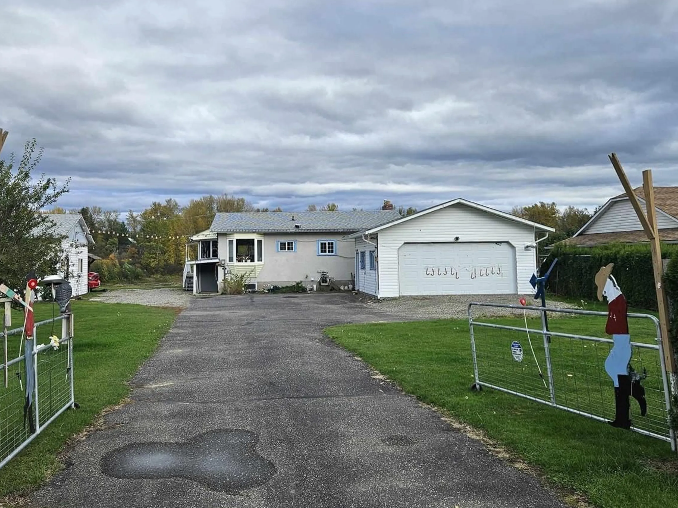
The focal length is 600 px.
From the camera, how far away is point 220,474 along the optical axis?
5090mm

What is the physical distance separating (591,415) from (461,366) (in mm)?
3355

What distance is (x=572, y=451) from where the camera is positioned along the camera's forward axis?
544cm

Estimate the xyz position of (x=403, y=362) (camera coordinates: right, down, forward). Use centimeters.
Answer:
(106, 179, 1004)

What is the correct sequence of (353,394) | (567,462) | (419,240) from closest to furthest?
(567,462) → (353,394) → (419,240)

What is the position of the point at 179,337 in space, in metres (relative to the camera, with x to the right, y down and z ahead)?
(-3.88, 2.01, 14.56)

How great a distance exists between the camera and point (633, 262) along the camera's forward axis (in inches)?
795

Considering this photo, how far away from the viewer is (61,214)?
3447 cm

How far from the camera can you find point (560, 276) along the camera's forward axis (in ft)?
86.3

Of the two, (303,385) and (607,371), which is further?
(303,385)

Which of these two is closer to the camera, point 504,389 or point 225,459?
point 225,459

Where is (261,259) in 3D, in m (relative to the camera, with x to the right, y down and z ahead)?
(-4.42, 0.28, 33.86)

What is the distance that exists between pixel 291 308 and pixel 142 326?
6804 millimetres

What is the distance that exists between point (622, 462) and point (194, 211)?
210 feet

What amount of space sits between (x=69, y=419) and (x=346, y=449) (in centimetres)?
327

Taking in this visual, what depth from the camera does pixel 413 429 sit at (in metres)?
6.35

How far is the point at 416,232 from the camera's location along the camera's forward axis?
1025 inches

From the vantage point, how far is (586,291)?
2380cm

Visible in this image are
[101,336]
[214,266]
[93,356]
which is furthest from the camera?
[214,266]

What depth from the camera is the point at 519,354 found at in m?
7.55

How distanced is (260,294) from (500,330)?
727 inches

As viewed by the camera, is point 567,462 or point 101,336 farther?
point 101,336

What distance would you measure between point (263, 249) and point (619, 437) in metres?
29.0
